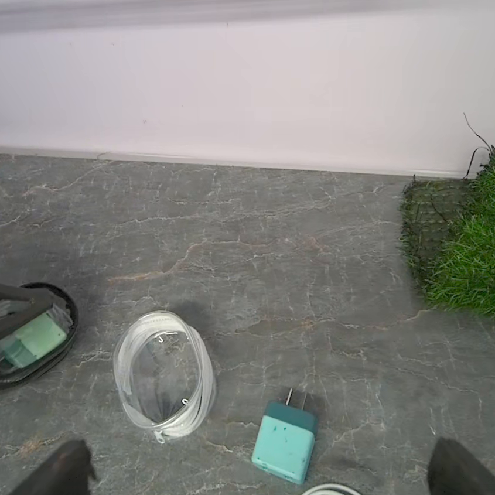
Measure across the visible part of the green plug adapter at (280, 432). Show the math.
Actual size ~ 4.2 cm
Edges: (260, 427), (314, 442)
Apparent size = sqrt((314 - 260)**2 + (442 - 427)**2) = 56 px
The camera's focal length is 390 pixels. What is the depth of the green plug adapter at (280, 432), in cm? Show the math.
Depth = focal length * actual size / apparent size = 390 * 4.2 / 56 = 29.2 cm
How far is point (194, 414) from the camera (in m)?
0.327
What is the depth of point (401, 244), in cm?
42.5
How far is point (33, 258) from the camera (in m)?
0.500
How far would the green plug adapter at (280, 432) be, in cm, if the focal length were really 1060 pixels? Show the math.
Depth = focal length * actual size / apparent size = 1060 * 4.2 / 56 = 79.5 cm
